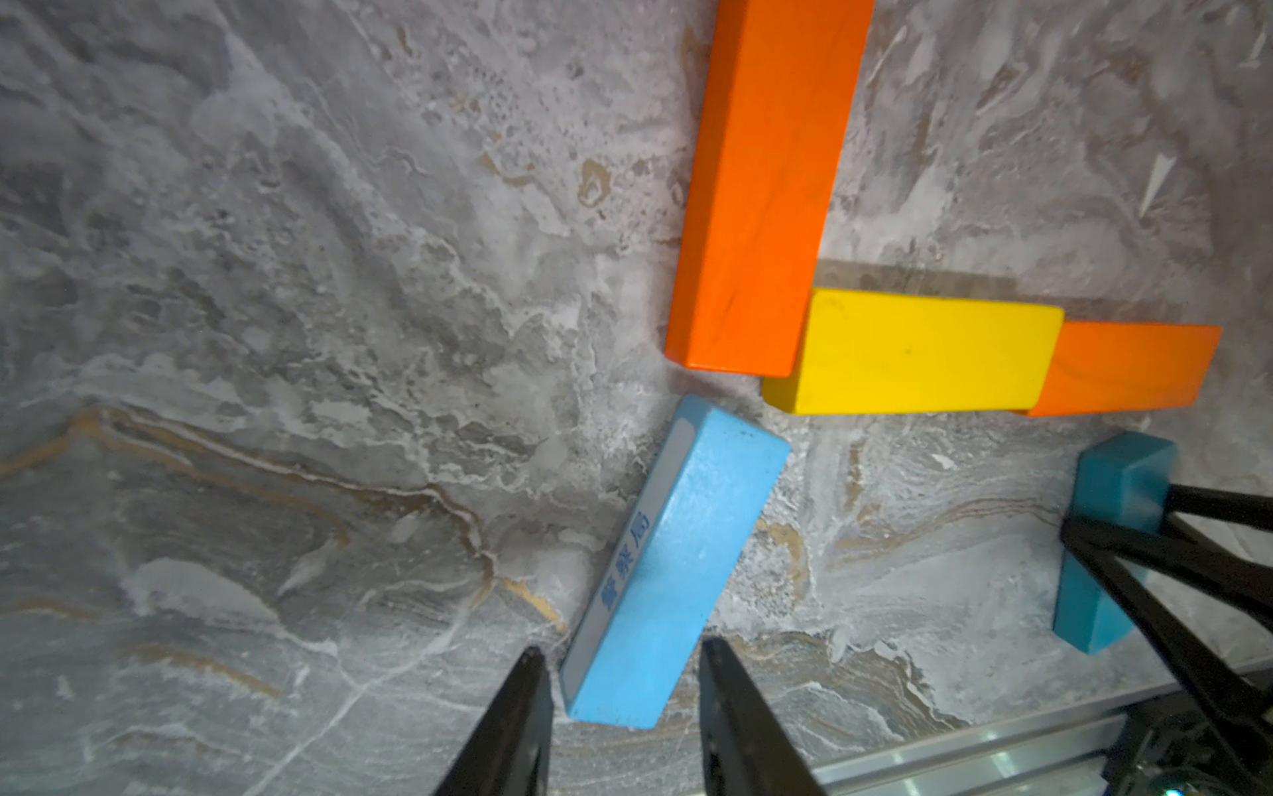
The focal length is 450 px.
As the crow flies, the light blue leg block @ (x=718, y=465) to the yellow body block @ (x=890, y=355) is 0.053 metres.
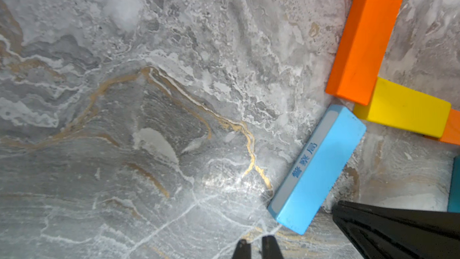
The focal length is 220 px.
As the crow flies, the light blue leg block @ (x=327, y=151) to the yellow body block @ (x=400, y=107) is 0.068 metres.
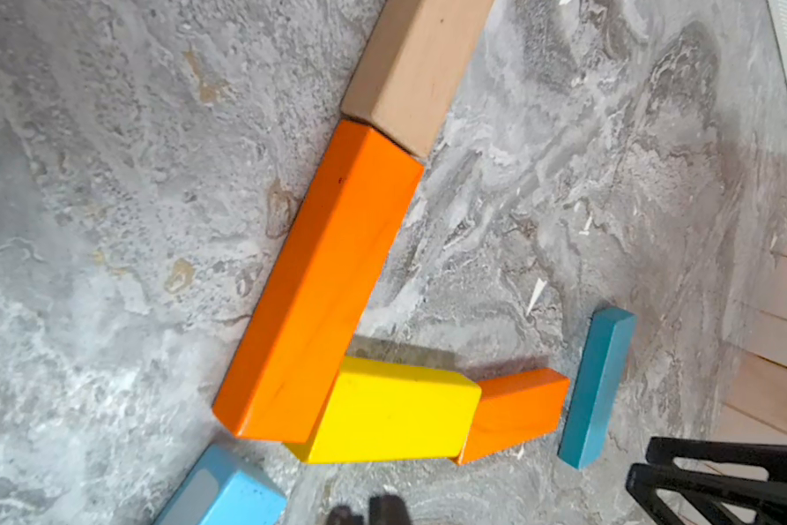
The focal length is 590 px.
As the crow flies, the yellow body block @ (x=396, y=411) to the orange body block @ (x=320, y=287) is 0.065 metres.
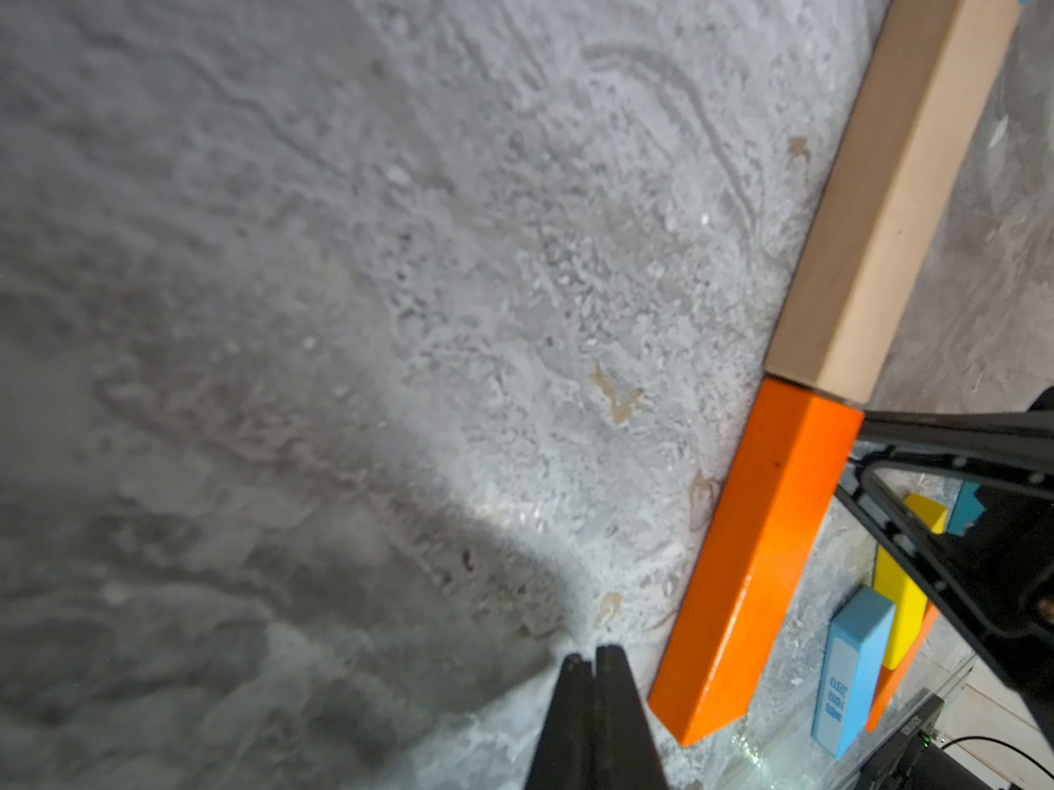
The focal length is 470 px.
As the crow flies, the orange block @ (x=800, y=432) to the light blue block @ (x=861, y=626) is 0.141 metres.
